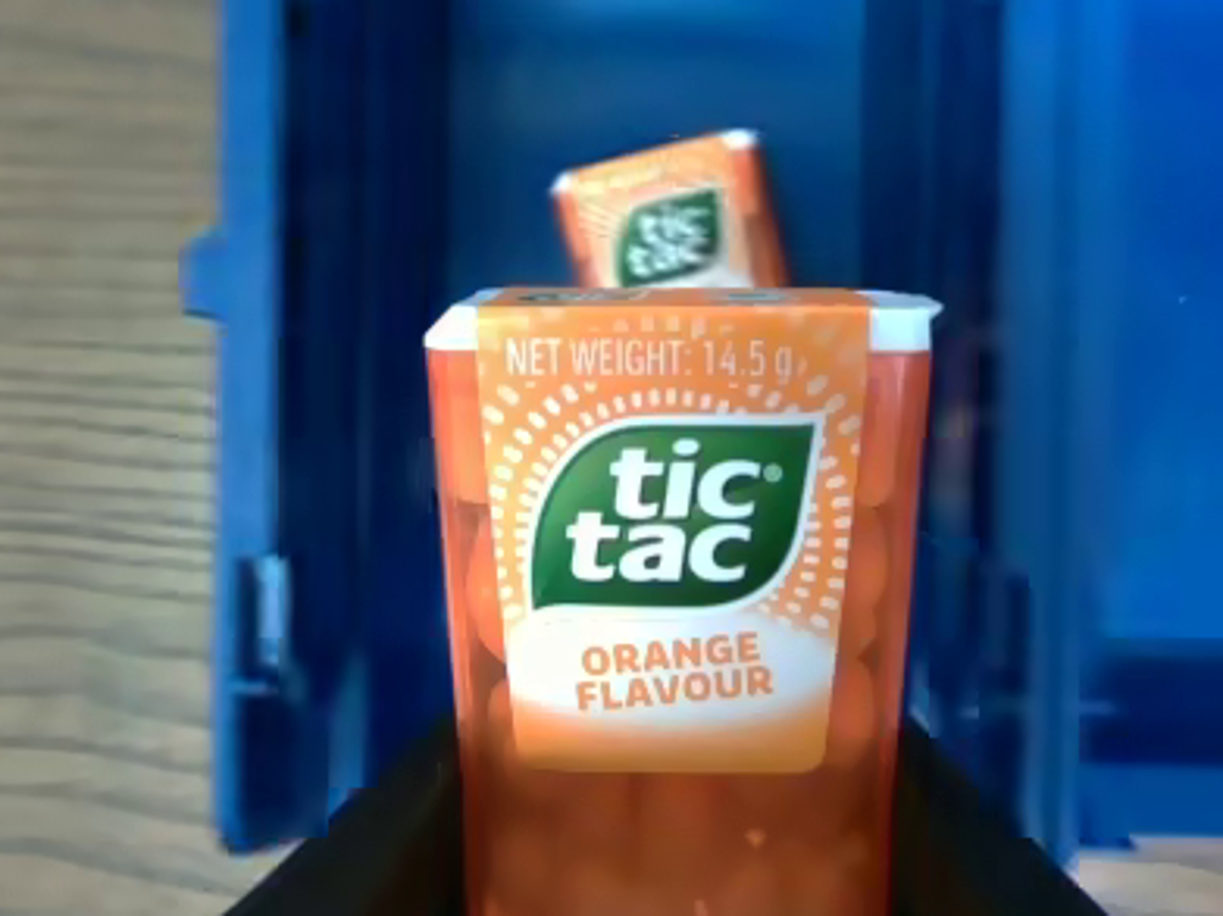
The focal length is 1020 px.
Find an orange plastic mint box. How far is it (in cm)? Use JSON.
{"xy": [674, 426], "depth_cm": 7.2}
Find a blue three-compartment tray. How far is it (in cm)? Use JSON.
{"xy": [1212, 101], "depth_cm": 19.9}
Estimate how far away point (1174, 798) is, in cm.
17.3
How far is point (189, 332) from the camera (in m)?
0.203
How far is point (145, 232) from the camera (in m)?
0.203
